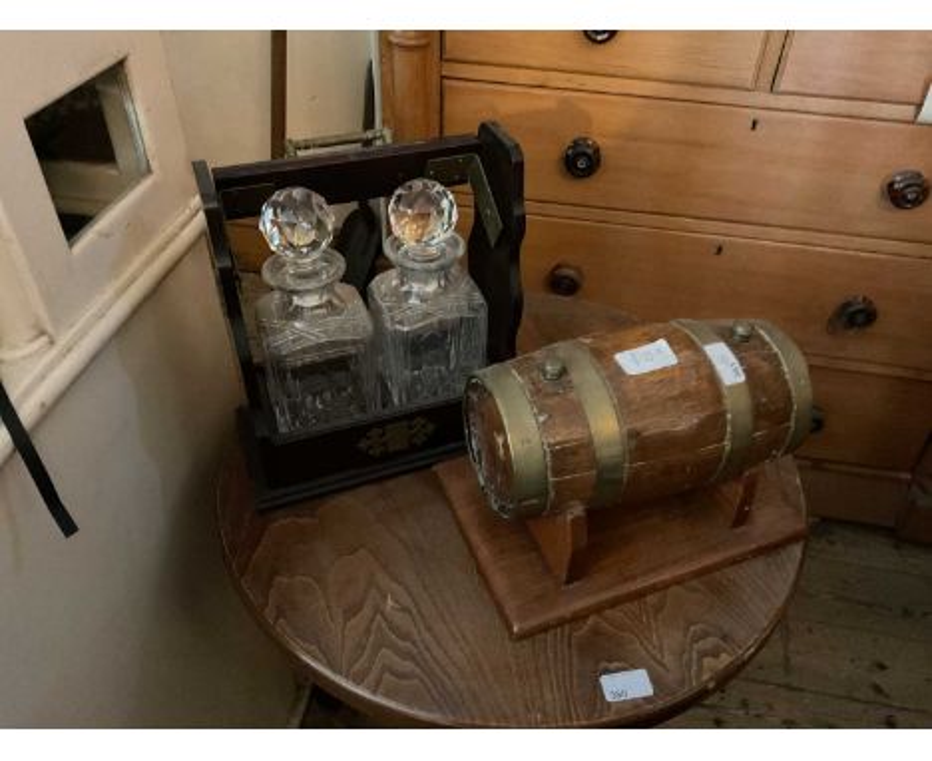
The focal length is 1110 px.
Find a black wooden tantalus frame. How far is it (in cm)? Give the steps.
Location: (345, 186)
Edge pixels: (301, 497), (421, 142)
Size in the image = sqrt((421 - 301)^2 + (497 - 142)^2) = 375 px
Real size ≈ 31.1 cm
Depth = focal length * real size / size in the image = 1110 * 31.1 / 375 = 92.1 cm
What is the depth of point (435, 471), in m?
0.967
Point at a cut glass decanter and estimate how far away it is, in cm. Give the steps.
Location: (311, 319)
Edge pixels: (291, 188), (327, 425)
Size in the image = sqrt((327 - 291)^2 + (425 - 188)^2) = 240 px
Real size ≈ 19.2 cm
Depth = focal length * real size / size in the image = 1110 * 19.2 / 240 = 88.8 cm
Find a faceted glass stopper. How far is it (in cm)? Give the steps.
Location: (297, 222)
Edge pixels: (263, 208), (331, 238)
Size in the image = sqrt((331 - 263)^2 + (238 - 208)^2) = 74 px
Real size ≈ 5.7 cm
Depth = focal length * real size / size in the image = 1110 * 5.7 / 74 = 85.5 cm
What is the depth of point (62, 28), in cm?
79.6
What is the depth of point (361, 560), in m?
0.898
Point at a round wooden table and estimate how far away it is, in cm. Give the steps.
Location: (445, 620)
Edge pixels: (230, 568), (759, 644)
Size in the image = sqrt((759 - 230)^2 + (644 - 568)^2) = 534 px
Real size ≈ 41.3 cm
Depth = focal length * real size / size in the image = 1110 * 41.3 / 534 = 85.8 cm
